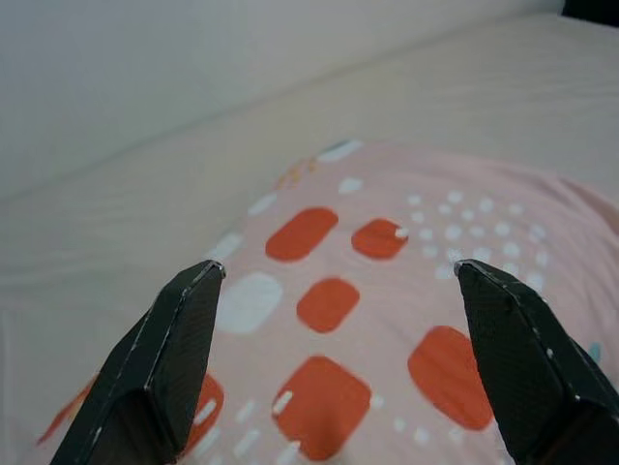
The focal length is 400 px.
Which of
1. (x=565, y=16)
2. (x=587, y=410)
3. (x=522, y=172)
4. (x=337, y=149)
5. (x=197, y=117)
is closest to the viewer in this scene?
(x=587, y=410)

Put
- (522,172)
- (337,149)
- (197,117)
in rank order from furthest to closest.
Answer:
1. (197,117)
2. (337,149)
3. (522,172)

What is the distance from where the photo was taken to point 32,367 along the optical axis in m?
0.48

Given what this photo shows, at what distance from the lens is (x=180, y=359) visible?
0.256ft

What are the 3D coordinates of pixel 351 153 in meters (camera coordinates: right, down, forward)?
(0.042, -0.089, 0.440)

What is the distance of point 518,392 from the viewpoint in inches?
3.06

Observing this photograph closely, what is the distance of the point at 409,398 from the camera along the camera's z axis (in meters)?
0.24

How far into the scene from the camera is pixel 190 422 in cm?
8.2

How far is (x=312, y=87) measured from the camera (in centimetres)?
85.5

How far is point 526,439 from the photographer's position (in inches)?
2.93

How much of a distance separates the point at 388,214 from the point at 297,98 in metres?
0.57

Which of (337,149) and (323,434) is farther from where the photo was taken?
(337,149)

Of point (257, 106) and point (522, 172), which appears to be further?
point (257, 106)

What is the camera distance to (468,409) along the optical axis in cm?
23.8

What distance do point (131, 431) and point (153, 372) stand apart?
0.033 ft

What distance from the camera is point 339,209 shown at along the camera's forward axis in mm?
356

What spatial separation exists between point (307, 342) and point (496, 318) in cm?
19.3

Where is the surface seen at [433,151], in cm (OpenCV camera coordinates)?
(12.7, -8.6, 41.3)

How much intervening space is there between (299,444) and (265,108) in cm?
71.0

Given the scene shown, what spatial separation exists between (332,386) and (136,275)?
1.320ft

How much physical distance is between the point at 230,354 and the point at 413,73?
2.565 ft

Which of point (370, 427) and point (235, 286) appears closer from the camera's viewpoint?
point (370, 427)

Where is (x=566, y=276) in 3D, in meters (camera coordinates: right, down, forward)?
(0.193, 0.034, 0.299)
